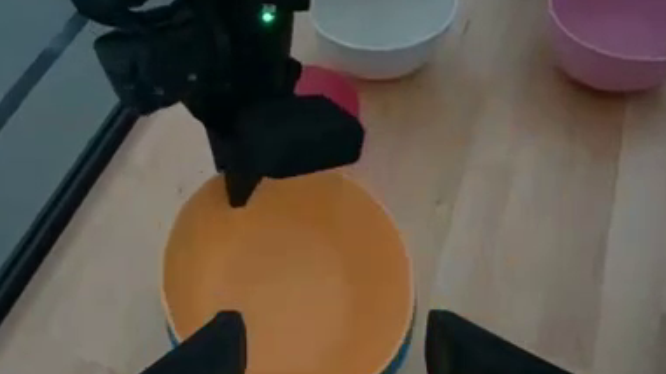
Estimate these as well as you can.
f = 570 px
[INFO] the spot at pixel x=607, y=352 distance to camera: 17 in
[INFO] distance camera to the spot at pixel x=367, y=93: 24 in
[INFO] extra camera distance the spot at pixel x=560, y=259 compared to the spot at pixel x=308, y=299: 4 in
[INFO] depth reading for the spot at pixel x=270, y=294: 15 in
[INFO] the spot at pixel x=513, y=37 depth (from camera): 25 in
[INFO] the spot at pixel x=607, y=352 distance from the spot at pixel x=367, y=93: 13 in
